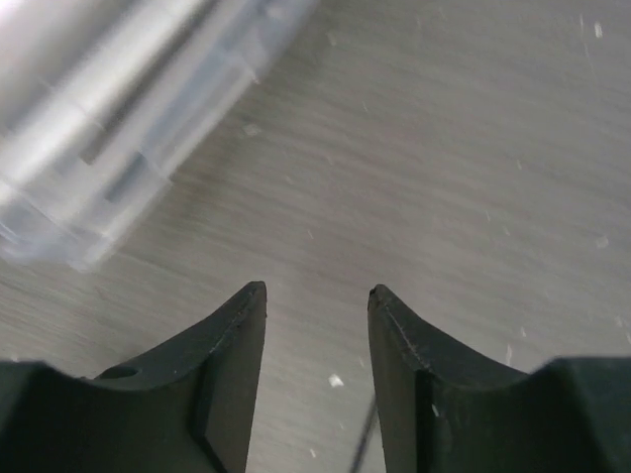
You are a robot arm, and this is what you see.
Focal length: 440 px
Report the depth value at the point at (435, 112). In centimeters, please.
about 41.5 centimeters
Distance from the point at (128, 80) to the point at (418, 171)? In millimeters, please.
about 256 millimeters
